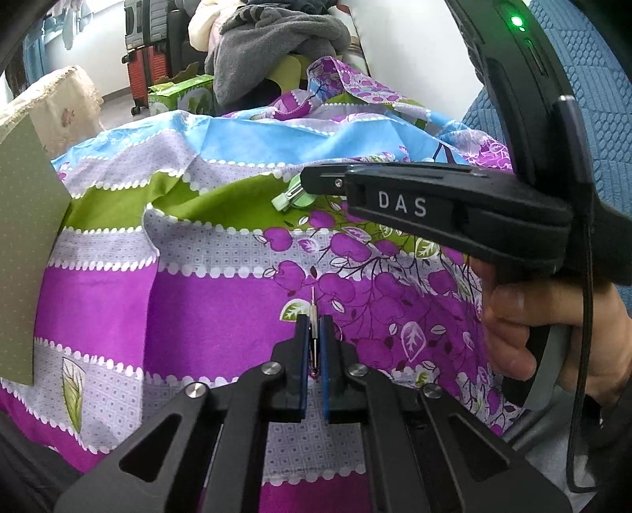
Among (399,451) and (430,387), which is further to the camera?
(430,387)

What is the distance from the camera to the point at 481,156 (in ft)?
0.753

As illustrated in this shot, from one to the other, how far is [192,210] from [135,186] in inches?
3.45

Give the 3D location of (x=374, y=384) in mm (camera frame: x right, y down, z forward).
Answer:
(20, 40, 69)

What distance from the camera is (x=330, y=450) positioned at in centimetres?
9.4

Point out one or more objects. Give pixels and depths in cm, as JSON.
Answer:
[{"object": "thin silver pin", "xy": [313, 316], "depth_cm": 12.7}, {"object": "patterned bedsheet", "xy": [221, 308], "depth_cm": 12.4}, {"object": "pale green hair clip", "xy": [291, 198], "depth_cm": 16.3}]

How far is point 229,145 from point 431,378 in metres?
0.243

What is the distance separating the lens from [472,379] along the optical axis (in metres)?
0.120

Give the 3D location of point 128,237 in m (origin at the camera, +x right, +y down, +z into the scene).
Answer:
(-0.129, -0.015, 0.132)

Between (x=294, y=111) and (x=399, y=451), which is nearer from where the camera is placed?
(x=399, y=451)

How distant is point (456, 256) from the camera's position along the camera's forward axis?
181 millimetres

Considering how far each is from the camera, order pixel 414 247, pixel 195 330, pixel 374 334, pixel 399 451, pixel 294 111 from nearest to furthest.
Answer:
pixel 399 451 → pixel 195 330 → pixel 374 334 → pixel 414 247 → pixel 294 111

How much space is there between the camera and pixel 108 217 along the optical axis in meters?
0.138

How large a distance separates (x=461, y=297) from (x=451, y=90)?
43.3 centimetres

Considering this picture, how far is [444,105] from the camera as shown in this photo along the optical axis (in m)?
0.360

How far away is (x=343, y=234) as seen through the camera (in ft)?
0.521

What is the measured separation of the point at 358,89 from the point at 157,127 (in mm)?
371

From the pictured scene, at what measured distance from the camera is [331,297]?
141 millimetres
